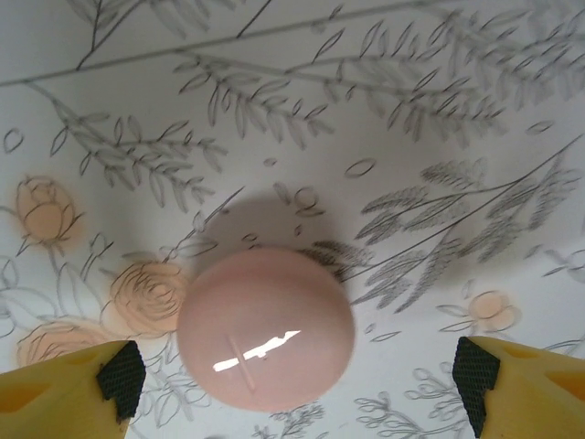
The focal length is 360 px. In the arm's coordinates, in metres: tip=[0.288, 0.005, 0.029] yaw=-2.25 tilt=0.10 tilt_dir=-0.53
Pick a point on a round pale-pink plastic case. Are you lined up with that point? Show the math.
Round pale-pink plastic case: at (265, 327)
Where the gripper would land: (299, 350)
Error right in the picture ≈ -0.008 m
Error up in the picture ≈ 0.007 m
Picture right, in the arm's axes = (cos(yaw), sin(yaw)) = (cos(-2.25), sin(-2.25)) = (-0.628, -0.778)
Picture up, in the arm's axes = (-sin(yaw), cos(yaw)) = (0.778, -0.628)
Move = error right × picture right + error up × picture up = -0.008 × (-0.628, -0.778) + 0.007 × (0.778, -0.628) = (0.010, 0.002) m
Target = tip + move = (0.288, 0.005) + (0.010, 0.002) = (0.298, 0.007) m
Length of the move = √(0.010² + 0.002²) = 0.010 m
Lined up (within 0.02 m)? 0.010 < 0.02, so yes
